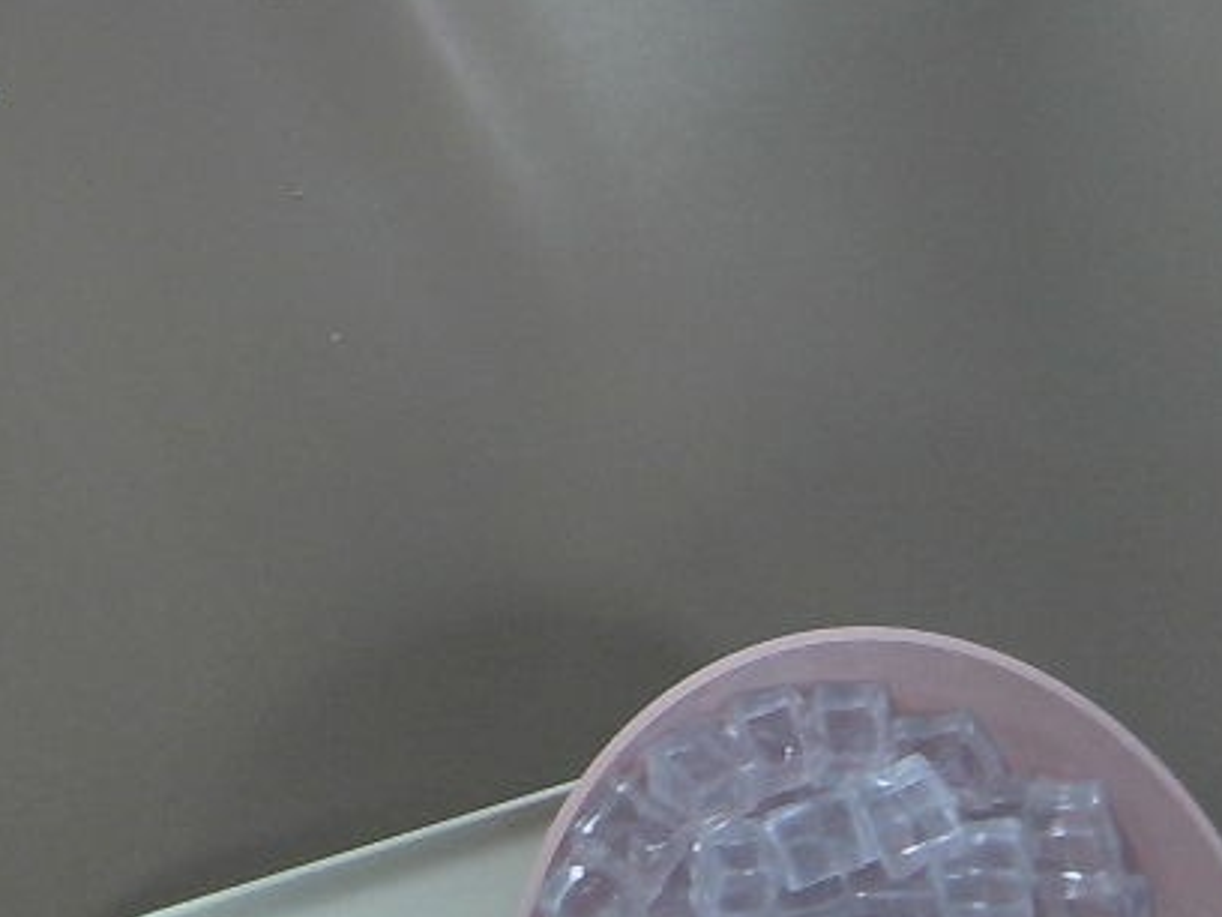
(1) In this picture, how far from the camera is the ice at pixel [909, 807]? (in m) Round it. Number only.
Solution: 0.38
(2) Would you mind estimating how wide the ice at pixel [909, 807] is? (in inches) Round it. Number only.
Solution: 1
